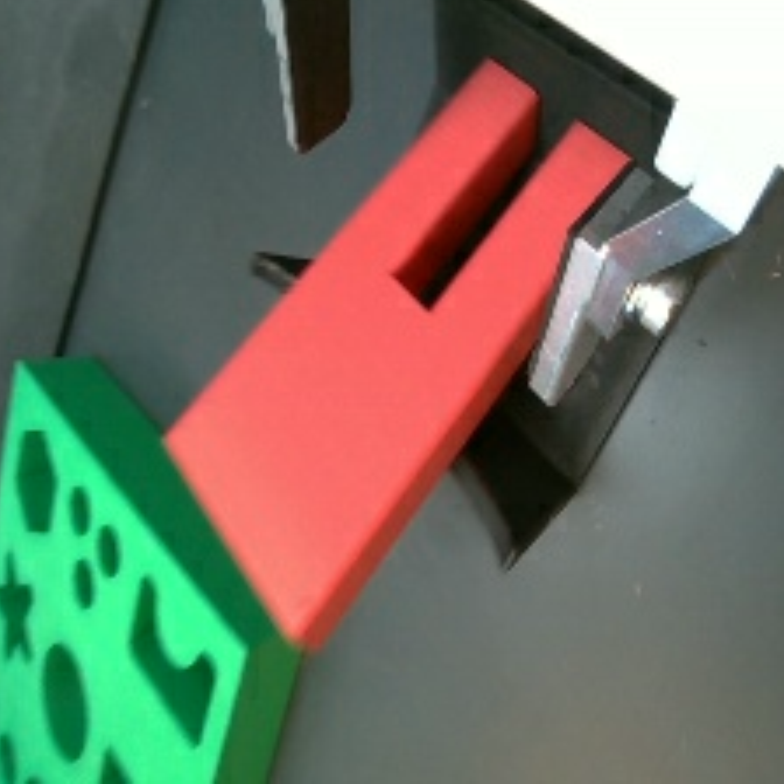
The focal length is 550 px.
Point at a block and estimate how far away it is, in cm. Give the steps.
Pixel: (334, 421)
Edges: (299, 285), (482, 413)
Apparent span = √((482 − 299)² + (413 − 285)²) = 223 px
Actual span ≈ 6.6 cm
Distance from the camera = focal length × actual span / apparent span = 550 × 6.6 / 223 = 16.3 cm
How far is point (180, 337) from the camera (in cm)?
34.2
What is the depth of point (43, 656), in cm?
34.0
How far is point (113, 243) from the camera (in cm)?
37.7
